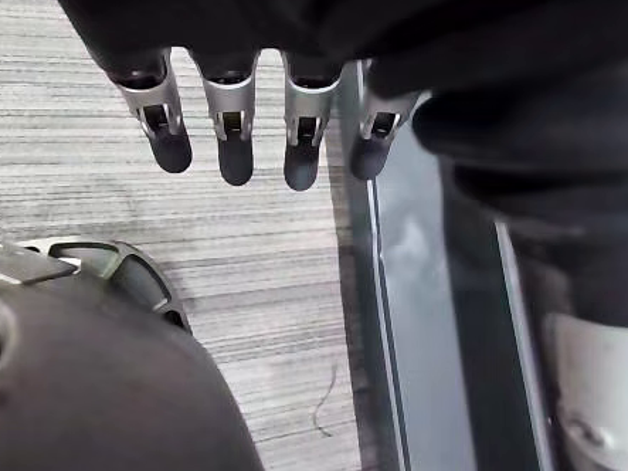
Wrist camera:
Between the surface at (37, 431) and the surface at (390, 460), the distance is 52.7 cm.
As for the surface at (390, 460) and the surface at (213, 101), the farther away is the surface at (390, 460).
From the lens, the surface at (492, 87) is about 6.9 cm away.
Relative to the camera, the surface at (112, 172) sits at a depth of 58.1 cm.
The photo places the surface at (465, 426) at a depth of 54.4 cm.
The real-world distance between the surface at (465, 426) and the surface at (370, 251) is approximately 25.4 cm.
